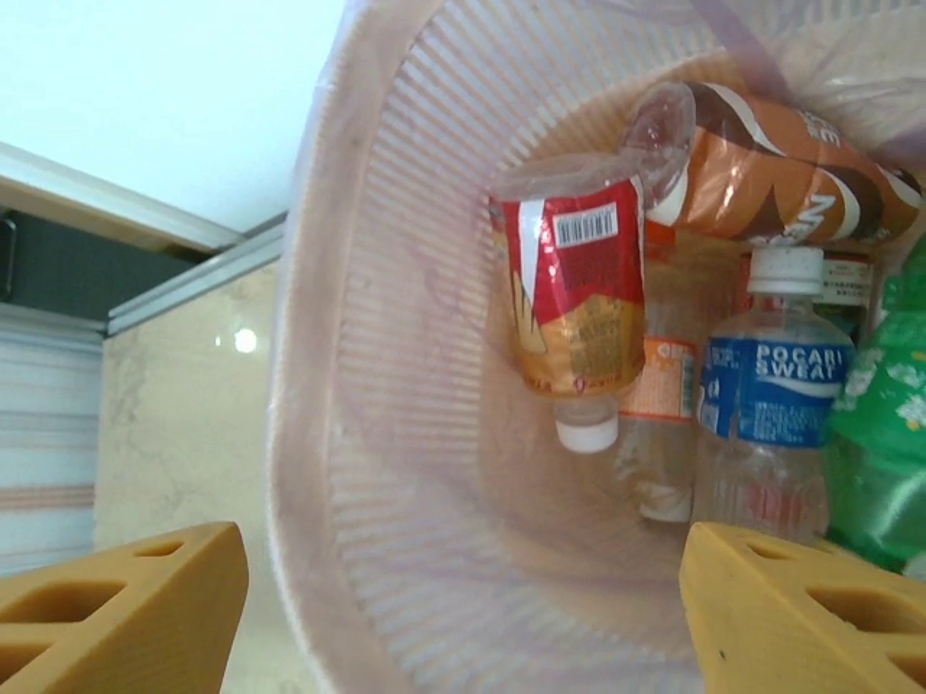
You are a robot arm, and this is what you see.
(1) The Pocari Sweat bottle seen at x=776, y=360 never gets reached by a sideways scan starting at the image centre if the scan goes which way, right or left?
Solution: left
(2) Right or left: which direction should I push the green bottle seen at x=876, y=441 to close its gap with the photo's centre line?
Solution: left
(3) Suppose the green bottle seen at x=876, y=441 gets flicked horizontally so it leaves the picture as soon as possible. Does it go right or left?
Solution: right
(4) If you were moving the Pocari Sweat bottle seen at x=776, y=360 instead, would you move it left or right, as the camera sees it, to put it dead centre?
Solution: left
